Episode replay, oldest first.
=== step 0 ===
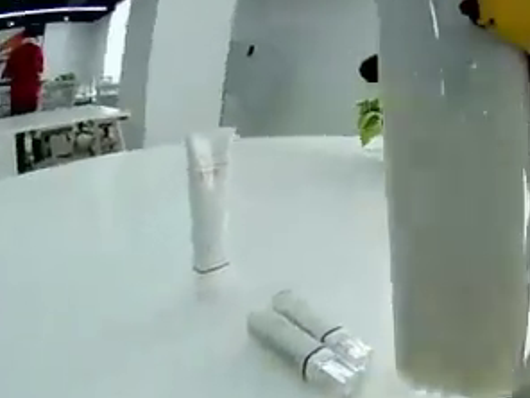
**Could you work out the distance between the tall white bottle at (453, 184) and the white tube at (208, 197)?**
32.6 centimetres

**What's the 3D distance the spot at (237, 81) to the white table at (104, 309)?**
366.5 centimetres

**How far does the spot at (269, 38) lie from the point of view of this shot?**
347.3 centimetres

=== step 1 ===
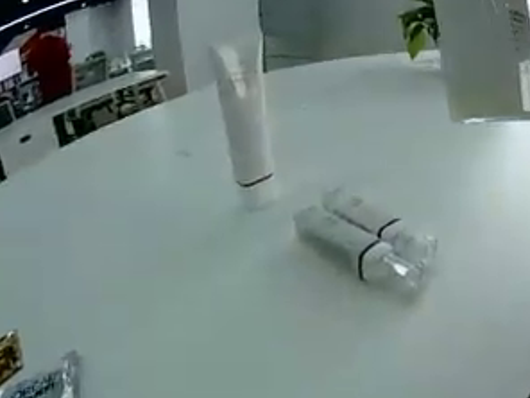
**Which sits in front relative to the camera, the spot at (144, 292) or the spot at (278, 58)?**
the spot at (144, 292)

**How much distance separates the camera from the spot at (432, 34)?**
106.7 centimetres

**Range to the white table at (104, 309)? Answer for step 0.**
39.4 centimetres

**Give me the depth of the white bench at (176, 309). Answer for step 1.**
30.0 centimetres

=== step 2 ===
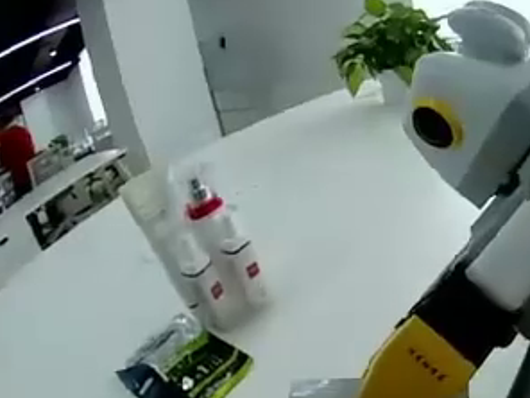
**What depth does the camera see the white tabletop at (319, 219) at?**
56.4 centimetres

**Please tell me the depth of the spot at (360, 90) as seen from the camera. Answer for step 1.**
89.8 centimetres

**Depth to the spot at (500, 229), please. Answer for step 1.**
31.5 centimetres

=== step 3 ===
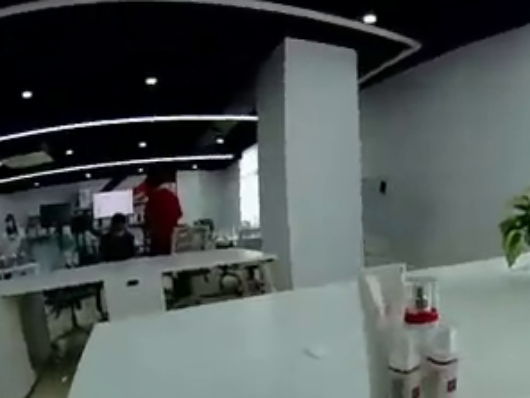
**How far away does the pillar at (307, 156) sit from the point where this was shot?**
300.9 centimetres

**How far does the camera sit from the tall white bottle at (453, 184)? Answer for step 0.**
8.3 centimetres

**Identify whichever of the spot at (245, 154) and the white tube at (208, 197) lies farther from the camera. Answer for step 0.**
the spot at (245, 154)

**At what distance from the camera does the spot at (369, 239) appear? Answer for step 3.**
392.6 centimetres

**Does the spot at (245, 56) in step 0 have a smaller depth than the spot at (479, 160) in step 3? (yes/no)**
no

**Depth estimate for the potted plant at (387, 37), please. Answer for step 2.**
100.5 centimetres

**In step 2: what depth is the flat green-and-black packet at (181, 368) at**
36.2 centimetres

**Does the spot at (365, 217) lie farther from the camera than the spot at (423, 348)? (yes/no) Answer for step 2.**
yes

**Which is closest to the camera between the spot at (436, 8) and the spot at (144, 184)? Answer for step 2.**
the spot at (144, 184)

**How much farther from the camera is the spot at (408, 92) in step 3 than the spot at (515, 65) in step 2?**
337.9 centimetres

